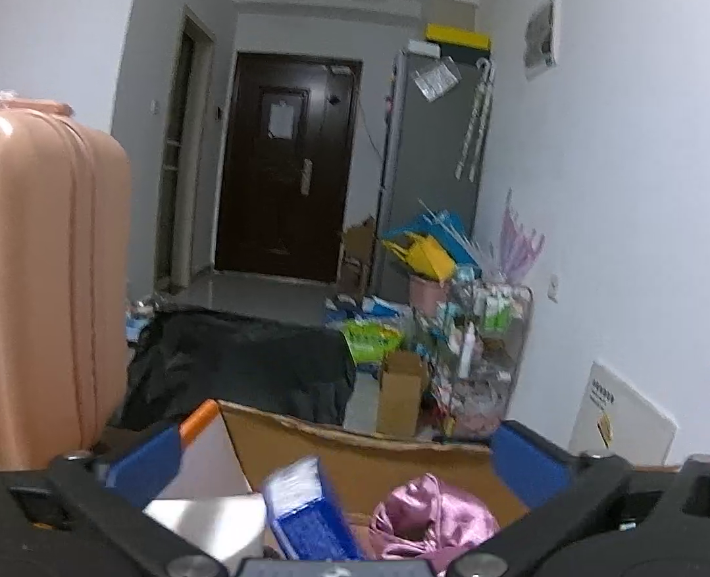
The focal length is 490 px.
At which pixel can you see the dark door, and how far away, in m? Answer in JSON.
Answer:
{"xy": [286, 167], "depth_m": 4.324}

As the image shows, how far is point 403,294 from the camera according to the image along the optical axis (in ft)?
8.961

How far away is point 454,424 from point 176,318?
4.028 feet

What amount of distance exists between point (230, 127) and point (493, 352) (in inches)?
132.67

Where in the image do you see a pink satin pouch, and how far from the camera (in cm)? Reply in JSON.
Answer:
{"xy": [433, 517], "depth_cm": 23.6}

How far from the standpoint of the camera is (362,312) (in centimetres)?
270.4

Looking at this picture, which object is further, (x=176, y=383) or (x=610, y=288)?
(x=610, y=288)

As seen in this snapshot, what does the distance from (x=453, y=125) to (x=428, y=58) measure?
0.414m

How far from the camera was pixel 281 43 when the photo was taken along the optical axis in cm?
404.1

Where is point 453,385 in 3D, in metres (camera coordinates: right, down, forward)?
(0.387, 0.378, 1.876)

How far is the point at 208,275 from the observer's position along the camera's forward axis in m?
4.334

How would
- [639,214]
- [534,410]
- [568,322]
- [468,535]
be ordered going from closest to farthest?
[468,535]
[639,214]
[568,322]
[534,410]

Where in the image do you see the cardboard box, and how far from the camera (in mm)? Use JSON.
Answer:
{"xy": [394, 457], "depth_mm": 276}

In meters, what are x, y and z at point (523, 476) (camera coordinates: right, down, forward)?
(0.045, 0.049, 0.117)

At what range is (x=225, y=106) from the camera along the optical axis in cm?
413.0

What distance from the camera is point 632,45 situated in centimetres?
111.6

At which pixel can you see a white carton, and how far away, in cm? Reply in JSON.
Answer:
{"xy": [209, 513], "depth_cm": 14.0}

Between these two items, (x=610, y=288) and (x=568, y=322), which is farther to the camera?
(x=568, y=322)

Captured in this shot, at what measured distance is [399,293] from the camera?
2.750 meters

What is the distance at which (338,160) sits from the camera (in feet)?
14.216

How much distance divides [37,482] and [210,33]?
398.4 cm

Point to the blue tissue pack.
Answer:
(312, 506)
